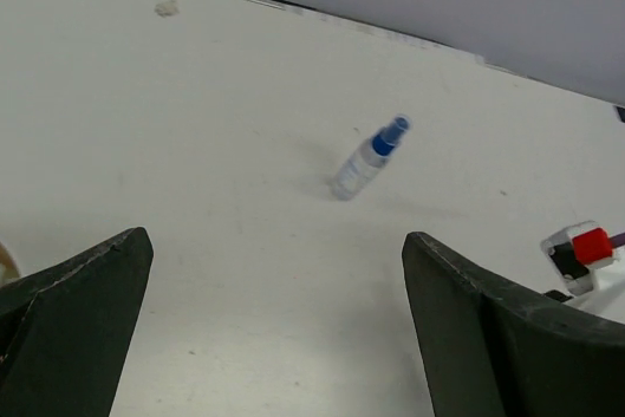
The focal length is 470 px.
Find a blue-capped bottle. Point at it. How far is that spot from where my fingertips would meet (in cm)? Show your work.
Where the fingertips would meet: pixel (274, 240), depth ≈ 14.9 cm
Blue-capped bottle: pixel (369, 157), depth ≈ 43.4 cm
Ahead = object depth − fingertip depth = 43.4 − 14.9 = 28.5 cm
Right of the fingertips ≈ 7.8 cm
Down from the fingertips ≈ -4.6 cm
Total distance = √(ahead² + right² + down²) = √(28.5² + 7.8² + (-4.6)²) = 29.9 cm
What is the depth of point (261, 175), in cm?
48.4
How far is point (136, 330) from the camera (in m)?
0.381
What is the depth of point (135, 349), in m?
0.374
